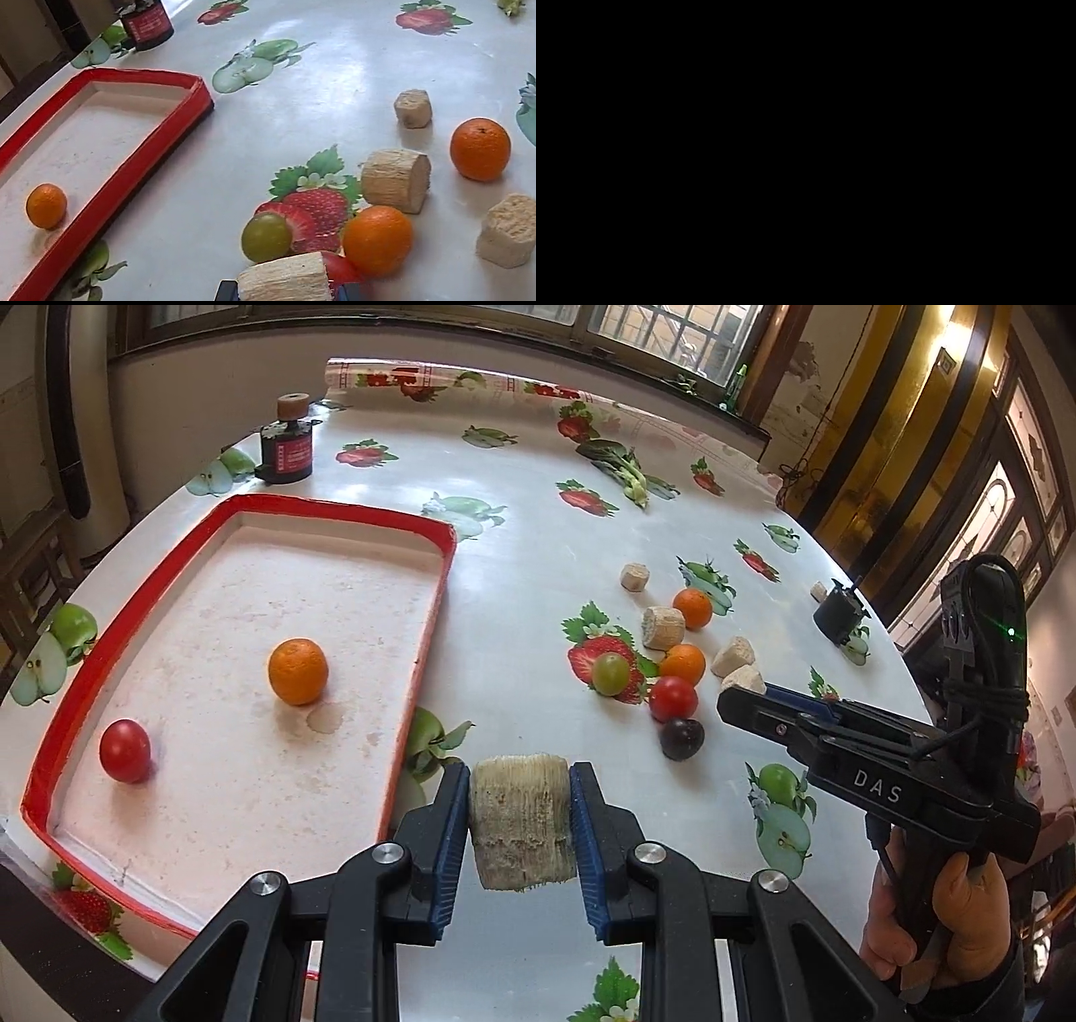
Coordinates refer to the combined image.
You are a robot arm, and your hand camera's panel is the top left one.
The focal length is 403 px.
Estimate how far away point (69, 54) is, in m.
1.86
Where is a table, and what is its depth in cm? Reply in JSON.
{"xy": [406, 66], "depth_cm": 30.5}
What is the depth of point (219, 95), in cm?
34.2
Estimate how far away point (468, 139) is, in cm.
20.2
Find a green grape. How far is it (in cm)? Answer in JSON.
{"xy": [267, 236], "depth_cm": 20.2}
